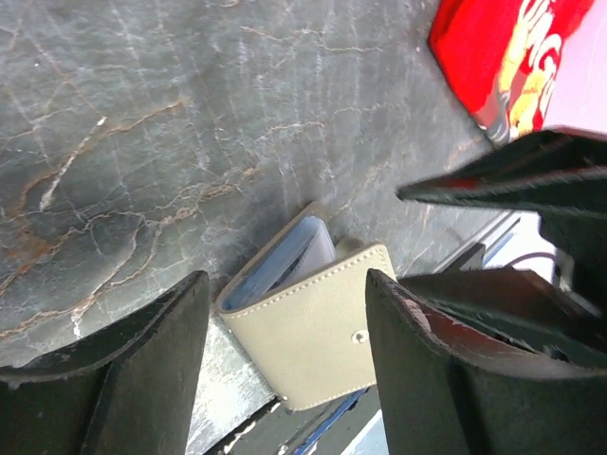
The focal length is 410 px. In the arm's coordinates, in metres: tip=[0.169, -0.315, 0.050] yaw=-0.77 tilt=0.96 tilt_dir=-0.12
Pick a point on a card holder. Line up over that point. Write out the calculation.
Card holder: at (300, 329)
Going straight down, the gripper lands at: (214, 250)
Offset right in the picture ≈ 0.022 m
Offset up in the picture ≈ -0.039 m
Picture right, in the arm's axes = (cos(yaw), sin(yaw)) = (cos(-0.77), sin(-0.77)) = (0.718, -0.696)
Picture up, in the arm's axes = (-sin(yaw), cos(yaw)) = (0.696, 0.718)
Move = offset right × picture right + offset up × picture up = 0.022 × (0.718, -0.696) + (-0.039) × (0.696, 0.718) = (-0.011, -0.043) m
Target = tip + move = (0.169, -0.315) + (-0.011, -0.043) = (0.158, -0.358) m
Distance to move = √((-0.011)² + (-0.043)²) = 0.044 m
Lined up to begin with (within 0.02 m)? 0.044 ≥ 0.02, so no
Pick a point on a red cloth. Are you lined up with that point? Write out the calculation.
Red cloth: at (478, 26)
Going straight down, the gripper lands at: (214, 250)
Offset right in the picture ≈ 0.229 m
Offset up in the picture ≈ 0.101 m
Picture right, in the arm's axes = (cos(yaw), sin(yaw)) = (cos(-0.77), sin(-0.77)) = (0.718, -0.696)
Picture up, in the arm's axes = (-sin(yaw), cos(yaw)) = (0.696, 0.718)
Move = offset right × picture right + offset up × picture up = 0.229 × (0.718, -0.696) + 0.101 × (0.696, 0.718) = (0.235, -0.087) m
Target = tip + move = (0.169, -0.315) + (0.235, -0.087) = (0.404, -0.402) m
Distance to move = √(0.235² + (-0.087)²) = 0.251 m
Lined up (within 0.02 m)? 0.251 ≥ 0.02, so no
